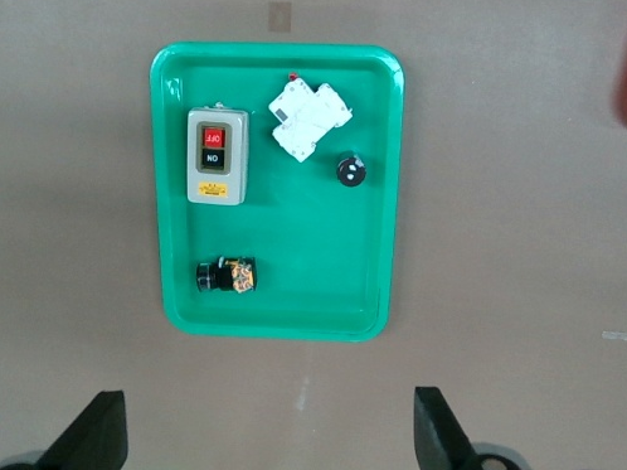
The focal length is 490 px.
What is the depth value of the green tray? (Unit: centimeters)
Answer: 57.2
width check, the green tray vs 50 centimetres: is it wider
Answer yes or no.
Answer: No
